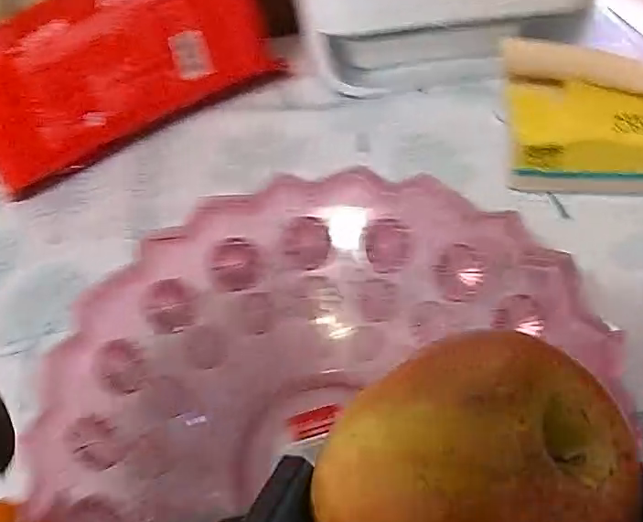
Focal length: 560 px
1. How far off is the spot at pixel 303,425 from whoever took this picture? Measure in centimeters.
28.2 centimeters
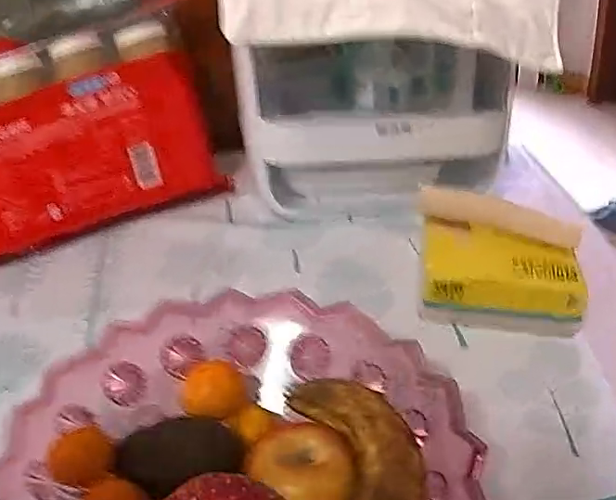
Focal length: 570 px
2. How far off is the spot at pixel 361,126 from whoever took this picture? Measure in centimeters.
49.1 centimeters
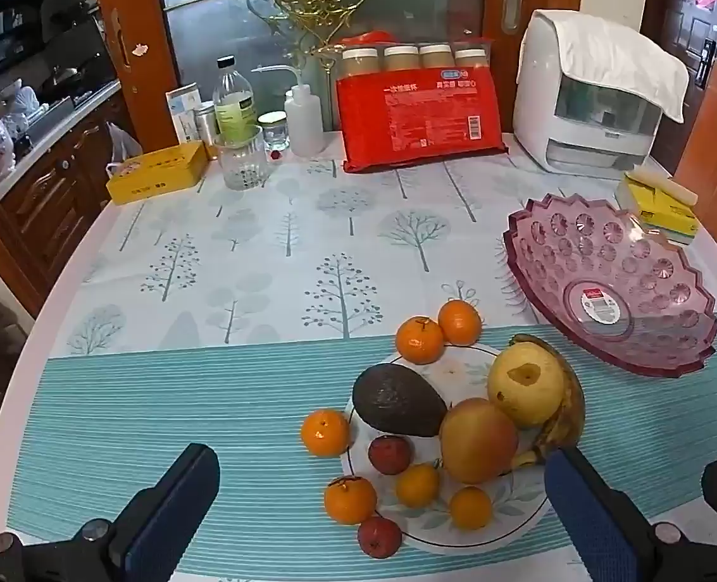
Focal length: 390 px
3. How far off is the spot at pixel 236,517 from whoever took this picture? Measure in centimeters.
27.0 centimeters
